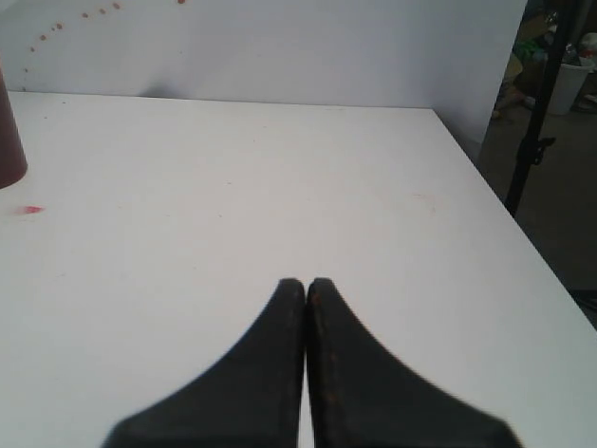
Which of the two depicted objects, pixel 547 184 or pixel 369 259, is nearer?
pixel 369 259

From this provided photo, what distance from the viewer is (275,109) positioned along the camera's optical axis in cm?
67.3

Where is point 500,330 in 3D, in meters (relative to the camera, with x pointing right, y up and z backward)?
(0.153, -0.081, -0.361)

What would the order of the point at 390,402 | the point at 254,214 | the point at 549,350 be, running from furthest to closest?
1. the point at 254,214
2. the point at 549,350
3. the point at 390,402

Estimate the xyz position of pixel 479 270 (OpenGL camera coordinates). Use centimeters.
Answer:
(16.0, -4.1, -41.6)

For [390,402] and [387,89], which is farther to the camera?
[387,89]

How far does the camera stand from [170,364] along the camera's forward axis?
12.36 inches

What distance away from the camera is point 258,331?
8.9 cm

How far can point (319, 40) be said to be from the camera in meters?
0.638

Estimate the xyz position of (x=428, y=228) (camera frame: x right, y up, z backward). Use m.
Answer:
(0.128, -0.004, -0.462)

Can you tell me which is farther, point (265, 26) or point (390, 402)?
point (265, 26)

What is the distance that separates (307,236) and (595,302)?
1287 millimetres

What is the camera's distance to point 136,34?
24.50 inches

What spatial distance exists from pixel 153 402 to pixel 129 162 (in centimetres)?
30.6

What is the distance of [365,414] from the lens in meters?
0.060

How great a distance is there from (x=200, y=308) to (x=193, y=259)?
5.8cm

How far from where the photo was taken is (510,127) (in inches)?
100.33

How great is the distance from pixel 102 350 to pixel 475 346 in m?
0.261

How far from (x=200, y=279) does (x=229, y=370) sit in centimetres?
31.4

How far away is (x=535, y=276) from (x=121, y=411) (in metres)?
0.346

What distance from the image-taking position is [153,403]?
0.291 m

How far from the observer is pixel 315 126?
25.12 inches

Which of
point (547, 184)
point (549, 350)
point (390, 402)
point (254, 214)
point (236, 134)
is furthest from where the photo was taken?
point (547, 184)
